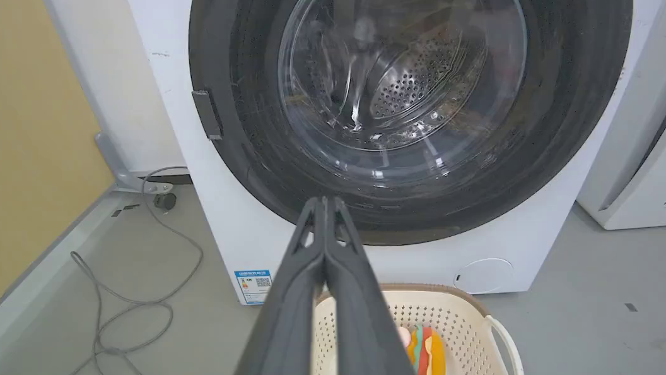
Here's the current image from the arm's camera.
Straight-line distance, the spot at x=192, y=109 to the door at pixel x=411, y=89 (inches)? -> 11.8
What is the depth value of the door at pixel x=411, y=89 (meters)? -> 0.436
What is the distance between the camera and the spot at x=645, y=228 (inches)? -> 30.7
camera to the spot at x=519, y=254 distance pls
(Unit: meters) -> 0.567
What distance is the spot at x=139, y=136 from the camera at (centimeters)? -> 101.4
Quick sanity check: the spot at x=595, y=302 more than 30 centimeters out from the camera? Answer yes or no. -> Yes.
